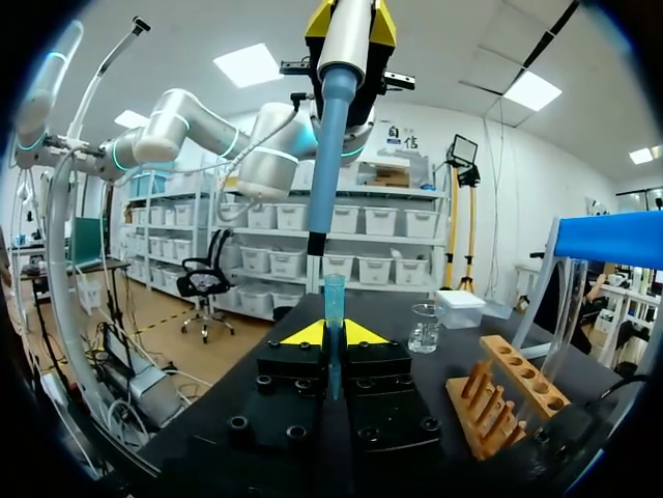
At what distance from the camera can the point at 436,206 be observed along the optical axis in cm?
209.8

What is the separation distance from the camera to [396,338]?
1.374 ft

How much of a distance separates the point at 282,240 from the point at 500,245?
258.6cm

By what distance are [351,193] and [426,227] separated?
2.482ft

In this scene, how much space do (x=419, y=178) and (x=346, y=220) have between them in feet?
3.43

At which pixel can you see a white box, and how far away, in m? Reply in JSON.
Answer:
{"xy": [460, 308], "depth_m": 0.438}

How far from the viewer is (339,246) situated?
2.23m

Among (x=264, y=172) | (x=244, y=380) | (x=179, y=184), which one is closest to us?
(x=244, y=380)

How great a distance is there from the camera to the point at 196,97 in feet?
6.49

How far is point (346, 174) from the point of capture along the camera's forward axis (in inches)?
73.00

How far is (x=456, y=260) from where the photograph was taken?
2.15 meters

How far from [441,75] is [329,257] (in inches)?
86.51

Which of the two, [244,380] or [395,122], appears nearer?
[244,380]

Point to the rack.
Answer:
(498, 399)

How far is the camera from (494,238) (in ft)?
6.76

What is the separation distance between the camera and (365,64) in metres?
0.08

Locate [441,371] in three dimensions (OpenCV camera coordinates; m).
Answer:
(0.174, 0.211, 0.281)

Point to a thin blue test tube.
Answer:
(333, 310)

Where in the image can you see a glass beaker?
(423,326)

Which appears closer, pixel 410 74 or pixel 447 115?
pixel 410 74

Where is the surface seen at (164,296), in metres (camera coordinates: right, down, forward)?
(-2.339, 0.731, 2.242)
